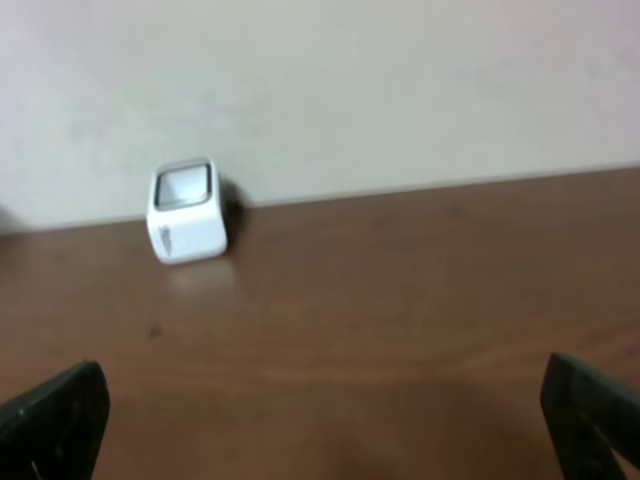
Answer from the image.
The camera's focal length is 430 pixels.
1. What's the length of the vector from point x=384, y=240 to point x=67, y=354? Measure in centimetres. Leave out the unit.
34.5
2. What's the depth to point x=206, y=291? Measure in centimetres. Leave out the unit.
46.5
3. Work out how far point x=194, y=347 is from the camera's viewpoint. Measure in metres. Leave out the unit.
0.389
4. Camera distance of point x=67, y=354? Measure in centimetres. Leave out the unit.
40.7
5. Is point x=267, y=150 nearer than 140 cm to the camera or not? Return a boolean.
True
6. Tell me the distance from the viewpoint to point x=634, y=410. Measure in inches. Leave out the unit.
2.7
